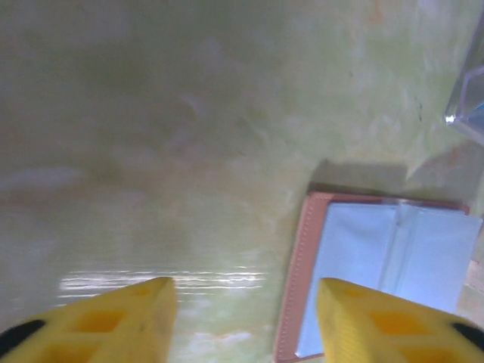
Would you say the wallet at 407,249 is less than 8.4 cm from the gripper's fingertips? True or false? False
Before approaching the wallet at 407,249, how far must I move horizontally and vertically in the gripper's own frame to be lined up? 10.6 cm to the right; 6.1 cm down
